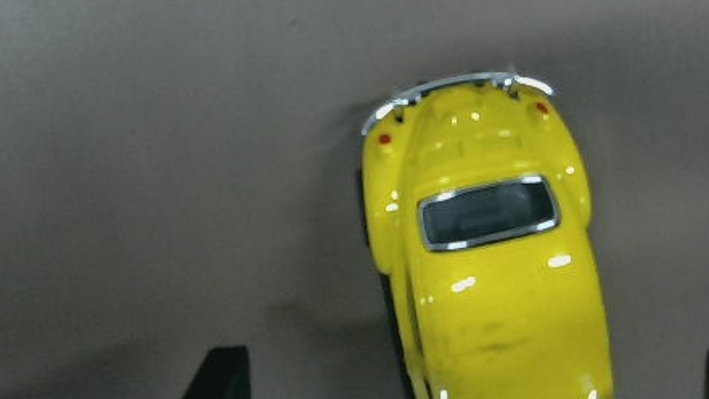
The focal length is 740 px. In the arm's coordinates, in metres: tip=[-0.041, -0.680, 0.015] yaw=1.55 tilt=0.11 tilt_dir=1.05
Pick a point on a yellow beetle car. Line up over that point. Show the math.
Yellow beetle car: pixel (475, 177)
Where the gripper would land: (470, 366)
Offset right in the image ≈ -0.002 m
Offset up in the image ≈ 0.045 m
Image right, in the arm's axes = (cos(yaw), sin(yaw)) = (cos(1.55), sin(1.55)) = (0.021, 1.000)
Image up, in the arm's axes = (-sin(yaw), cos(yaw)) = (-1.000, 0.021)
Move = offset right × image right + offset up × image up = -0.002 × (0.021, 1.000) + 0.045 × (-1.000, 0.021) = (-0.045, -0.001) m
New position = tip + move = (-0.041, -0.680) + (-0.045, -0.001) = (-0.086, -0.681) m
Distance to move = √((-0.045)² + (-0.001)²) = 0.045 m
Lined up already (within 0.02 m)? 0.045 ≥ 0.02, so no
